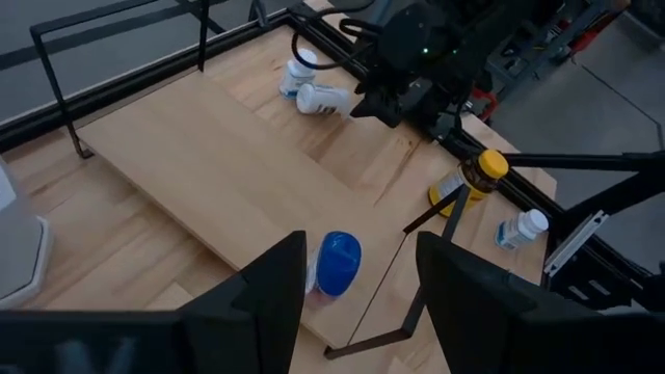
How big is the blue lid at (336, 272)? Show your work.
Real span ≈ 6.4 cm
Endpoints: (331, 296), (345, 233)
Apparent span = √((345 − 331)² + (296 − 233)²) = 65 px
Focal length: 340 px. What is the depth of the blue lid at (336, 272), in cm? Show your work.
Depth = focal length × real span / apparent span = 340 × 6.4 / 65 = 33.5 cm
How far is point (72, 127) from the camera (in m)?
0.382
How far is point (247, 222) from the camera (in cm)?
41.3
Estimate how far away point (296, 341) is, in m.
0.408
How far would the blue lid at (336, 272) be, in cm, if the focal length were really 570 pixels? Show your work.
Depth = focal length × real span / apparent span = 570 × 6.4 / 65 = 56.1 cm
